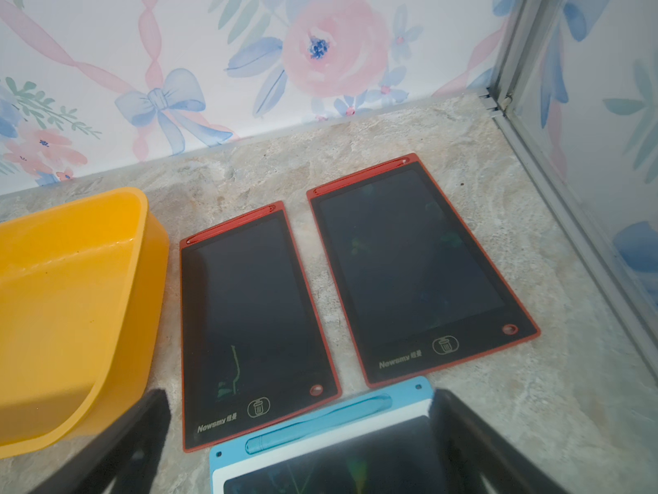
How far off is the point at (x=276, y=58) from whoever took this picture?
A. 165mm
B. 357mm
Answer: B. 357mm
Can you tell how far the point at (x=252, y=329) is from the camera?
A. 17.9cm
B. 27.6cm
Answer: B. 27.6cm
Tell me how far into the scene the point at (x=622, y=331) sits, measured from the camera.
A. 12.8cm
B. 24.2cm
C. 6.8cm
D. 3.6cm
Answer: B. 24.2cm
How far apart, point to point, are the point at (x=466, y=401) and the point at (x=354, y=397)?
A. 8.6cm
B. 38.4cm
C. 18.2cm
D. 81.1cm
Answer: A. 8.6cm
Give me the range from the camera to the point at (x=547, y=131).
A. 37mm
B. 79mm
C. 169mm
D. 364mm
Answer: D. 364mm
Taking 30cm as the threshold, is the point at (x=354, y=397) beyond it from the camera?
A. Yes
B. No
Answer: B. No
